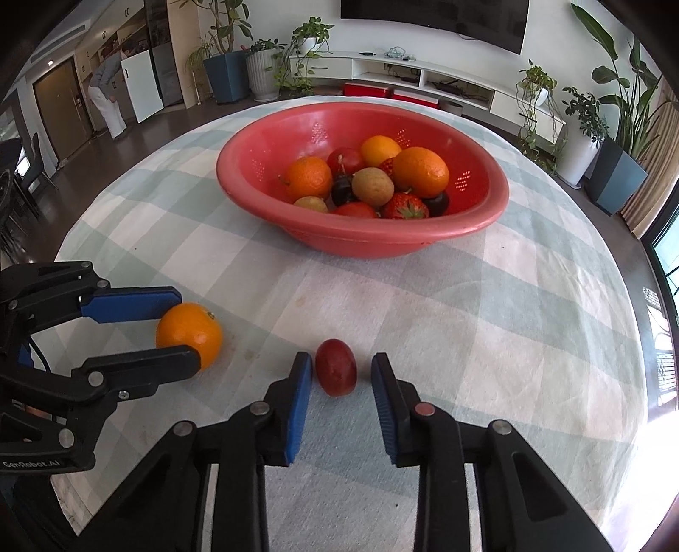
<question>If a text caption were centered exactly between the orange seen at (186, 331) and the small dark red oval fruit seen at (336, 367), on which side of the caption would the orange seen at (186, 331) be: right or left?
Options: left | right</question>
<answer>left</answer>
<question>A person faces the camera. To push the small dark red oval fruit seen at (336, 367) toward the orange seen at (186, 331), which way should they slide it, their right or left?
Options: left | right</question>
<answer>right</answer>
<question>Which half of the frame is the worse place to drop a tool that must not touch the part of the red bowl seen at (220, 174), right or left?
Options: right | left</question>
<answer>left</answer>
